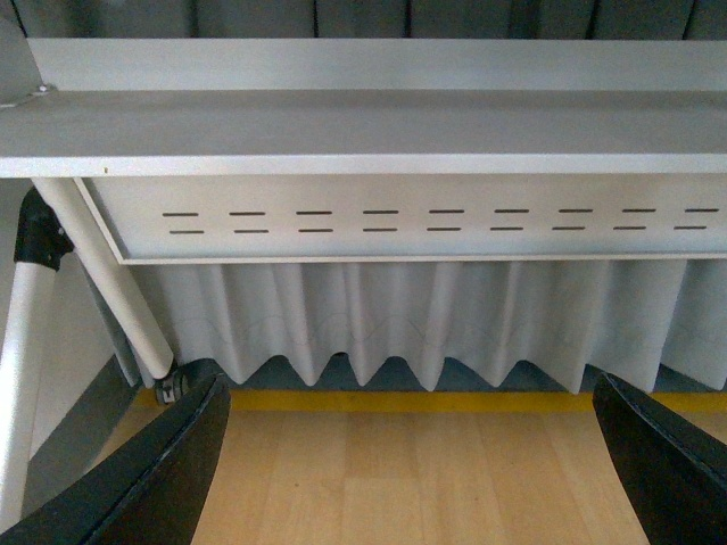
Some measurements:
<question>How far back from the lens is the spot at column 481, row 237? No need to be exact.</question>
<answer>25 inches</answer>
<question>Which one is farther, camera-wise: the spot at column 361, row 373 or the spot at column 619, row 415?</question>
<answer>The spot at column 361, row 373</answer>
<question>Where along the depth axis is the spot at column 690, row 339, counting from the camera? No need to be exact.</question>
<answer>31 inches</answer>
<question>What's the straight distance from the spot at column 619, row 415 over to the spot at column 481, row 237? No need to be exact.</question>
<answer>23 inches</answer>
<question>depth from camera for the spot at column 43, row 236
No need to be exact.</question>
<answer>22 inches</answer>
<question>Which has the lower depth value, the spot at column 30, row 521 or the spot at column 479, row 244?</question>
<answer>The spot at column 30, row 521</answer>
